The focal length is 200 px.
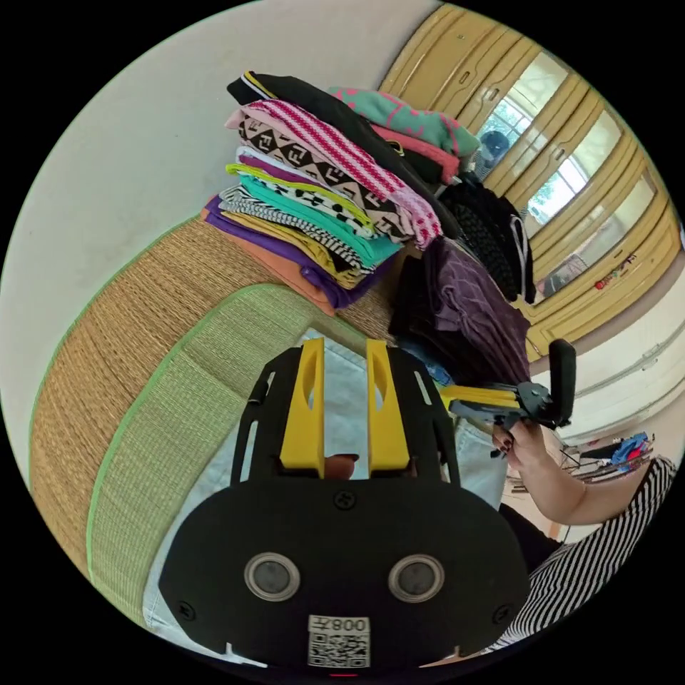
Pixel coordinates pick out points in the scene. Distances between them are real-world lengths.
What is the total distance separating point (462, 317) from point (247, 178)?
1.656 ft

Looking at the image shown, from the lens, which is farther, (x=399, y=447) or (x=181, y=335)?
(x=181, y=335)

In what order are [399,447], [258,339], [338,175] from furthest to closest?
[258,339]
[338,175]
[399,447]

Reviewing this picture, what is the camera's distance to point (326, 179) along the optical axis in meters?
0.251

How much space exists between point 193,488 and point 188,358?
0.204 meters

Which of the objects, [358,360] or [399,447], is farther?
[358,360]

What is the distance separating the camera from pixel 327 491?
1.95 inches

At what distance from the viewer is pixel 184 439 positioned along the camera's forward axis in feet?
0.704

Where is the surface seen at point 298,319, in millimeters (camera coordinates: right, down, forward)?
(-91, -57, 377)

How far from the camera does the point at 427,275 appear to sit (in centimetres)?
35.7

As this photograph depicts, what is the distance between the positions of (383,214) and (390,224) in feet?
0.062

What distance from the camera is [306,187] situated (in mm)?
273

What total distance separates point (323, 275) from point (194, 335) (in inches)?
10.12

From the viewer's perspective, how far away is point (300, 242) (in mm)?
335

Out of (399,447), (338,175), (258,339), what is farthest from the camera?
(258,339)

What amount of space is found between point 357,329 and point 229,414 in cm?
27.5

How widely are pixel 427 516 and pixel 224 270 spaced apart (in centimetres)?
49.6

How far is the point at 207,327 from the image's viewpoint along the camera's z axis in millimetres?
312

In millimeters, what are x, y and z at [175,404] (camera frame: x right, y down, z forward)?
(-262, 84, 233)

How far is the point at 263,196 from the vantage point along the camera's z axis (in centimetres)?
30.4

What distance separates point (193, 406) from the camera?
0.243m

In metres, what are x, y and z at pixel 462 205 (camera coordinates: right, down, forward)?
(0.382, -0.469, 0.494)

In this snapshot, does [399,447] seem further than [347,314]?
No
